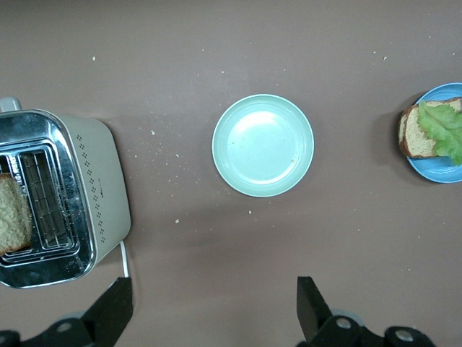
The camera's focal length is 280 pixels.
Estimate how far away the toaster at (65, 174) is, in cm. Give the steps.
Physical size: about 24.1 cm
Edge pixels: (65, 115), (65, 281)
Size in pixels = 281 - 115 = 166 px
Distance from the camera = focal length * physical size / size in pixels = 280 * 24.1 / 166 = 40.7 cm
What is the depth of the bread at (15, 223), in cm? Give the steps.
Physical size: about 9.4 cm
Edge pixels: (15, 182), (15, 250)
Size in pixels = 250 - 182 = 68 px
Distance from the camera = focal length * physical size / size in pixels = 280 * 9.4 / 68 = 38.7 cm
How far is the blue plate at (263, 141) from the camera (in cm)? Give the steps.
Physical size: about 20.0 cm
Edge pixels: (263, 95), (263, 196)
Size in pixels = 196 - 95 = 101 px
Distance from the camera = focal length * physical size / size in pixels = 280 * 20.0 / 101 = 55.4 cm
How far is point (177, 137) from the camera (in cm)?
56.2
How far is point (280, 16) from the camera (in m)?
0.540
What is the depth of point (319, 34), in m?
0.547
